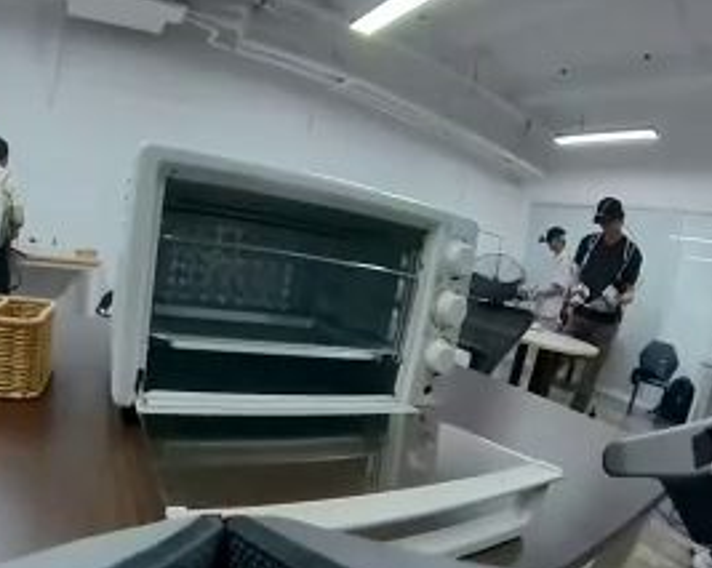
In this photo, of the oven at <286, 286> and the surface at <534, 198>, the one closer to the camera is the oven at <286, 286>.
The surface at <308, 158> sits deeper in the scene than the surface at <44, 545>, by 402.5 cm.
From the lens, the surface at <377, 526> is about 21.1 cm away.
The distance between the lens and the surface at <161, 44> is 316.5 cm.
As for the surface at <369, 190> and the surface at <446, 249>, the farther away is the surface at <446, 249>.
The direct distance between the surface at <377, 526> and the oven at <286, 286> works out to 49.6 cm.
